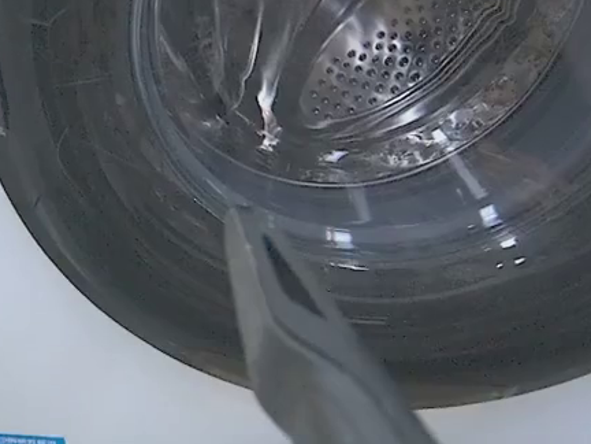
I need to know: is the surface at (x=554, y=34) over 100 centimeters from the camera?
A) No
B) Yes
A) No
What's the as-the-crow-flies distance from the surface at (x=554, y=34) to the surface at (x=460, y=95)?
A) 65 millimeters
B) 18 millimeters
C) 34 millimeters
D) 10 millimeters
A) 65 millimeters
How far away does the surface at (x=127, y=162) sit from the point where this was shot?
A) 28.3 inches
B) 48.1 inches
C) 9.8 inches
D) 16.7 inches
D) 16.7 inches
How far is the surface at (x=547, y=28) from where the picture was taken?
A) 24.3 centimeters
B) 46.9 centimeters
B) 46.9 centimeters
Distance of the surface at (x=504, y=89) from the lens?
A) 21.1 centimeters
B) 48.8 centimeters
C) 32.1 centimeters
B) 48.8 centimeters
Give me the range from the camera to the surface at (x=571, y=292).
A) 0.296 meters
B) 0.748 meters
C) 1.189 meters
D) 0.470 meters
D) 0.470 meters
